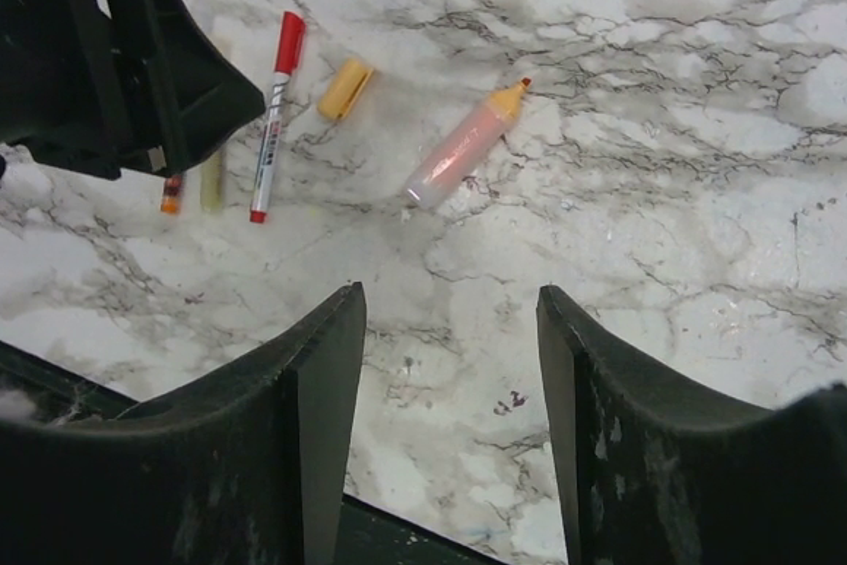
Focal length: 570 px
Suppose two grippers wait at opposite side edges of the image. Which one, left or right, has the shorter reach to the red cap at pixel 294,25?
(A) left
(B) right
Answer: (A)
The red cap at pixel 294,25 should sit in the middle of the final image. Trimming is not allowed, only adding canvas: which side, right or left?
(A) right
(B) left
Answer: (B)
